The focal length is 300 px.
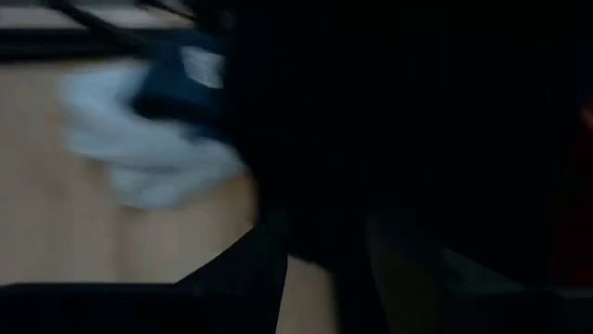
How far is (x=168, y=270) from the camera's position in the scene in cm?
30.0

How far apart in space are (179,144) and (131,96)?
7.4cm

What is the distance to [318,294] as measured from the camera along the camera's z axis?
31.2cm

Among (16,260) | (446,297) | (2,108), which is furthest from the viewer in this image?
(2,108)

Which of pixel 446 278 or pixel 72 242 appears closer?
pixel 446 278

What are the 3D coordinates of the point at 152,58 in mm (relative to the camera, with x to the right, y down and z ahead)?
(-175, -131, 357)

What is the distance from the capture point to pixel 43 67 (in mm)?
443

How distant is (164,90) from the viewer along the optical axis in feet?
1.06

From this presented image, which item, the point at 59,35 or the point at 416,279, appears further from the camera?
the point at 59,35

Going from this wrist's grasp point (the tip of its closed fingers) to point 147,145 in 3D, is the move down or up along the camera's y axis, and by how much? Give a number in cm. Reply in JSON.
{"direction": "up", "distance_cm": 4.4}

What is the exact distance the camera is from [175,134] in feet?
1.08

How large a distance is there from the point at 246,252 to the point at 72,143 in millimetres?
351

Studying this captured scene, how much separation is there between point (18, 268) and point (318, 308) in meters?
0.28

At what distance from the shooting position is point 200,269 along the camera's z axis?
63mm

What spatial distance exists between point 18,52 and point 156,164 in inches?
12.66

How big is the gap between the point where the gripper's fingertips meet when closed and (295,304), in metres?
0.23

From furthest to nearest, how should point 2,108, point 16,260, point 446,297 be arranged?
point 2,108, point 16,260, point 446,297

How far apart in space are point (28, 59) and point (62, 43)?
0.05 metres

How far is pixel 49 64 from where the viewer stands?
0.45 metres

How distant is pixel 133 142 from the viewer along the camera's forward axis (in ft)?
1.05

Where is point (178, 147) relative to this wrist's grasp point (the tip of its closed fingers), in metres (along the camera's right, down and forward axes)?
(-0.144, -0.041, 0.225)

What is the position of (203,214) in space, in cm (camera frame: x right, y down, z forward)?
(-10.9, 5.3, 34.4)

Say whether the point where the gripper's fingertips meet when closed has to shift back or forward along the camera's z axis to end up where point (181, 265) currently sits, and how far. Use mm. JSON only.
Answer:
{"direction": "forward", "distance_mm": 196}

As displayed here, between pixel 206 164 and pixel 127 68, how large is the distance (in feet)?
0.54

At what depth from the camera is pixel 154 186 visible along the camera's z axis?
345mm

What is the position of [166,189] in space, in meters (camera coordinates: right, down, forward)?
(-0.153, 0.024, 0.347)
